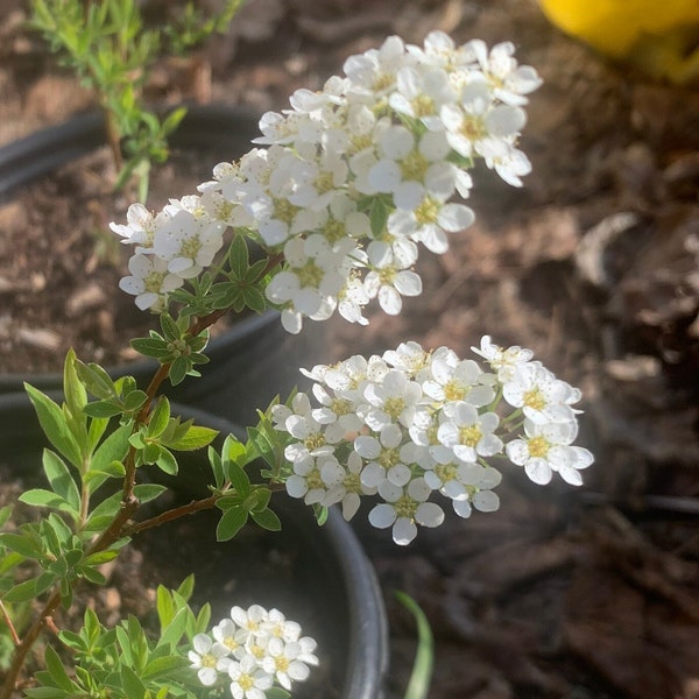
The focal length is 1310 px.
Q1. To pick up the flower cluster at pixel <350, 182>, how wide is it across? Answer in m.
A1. 0.02 m

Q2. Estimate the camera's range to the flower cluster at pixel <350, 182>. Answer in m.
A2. 0.12 m

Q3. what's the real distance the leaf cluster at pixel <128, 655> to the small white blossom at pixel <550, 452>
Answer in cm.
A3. 5 cm

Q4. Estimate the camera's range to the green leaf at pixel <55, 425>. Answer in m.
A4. 0.15 m

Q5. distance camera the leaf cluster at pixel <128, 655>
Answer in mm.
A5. 147 mm

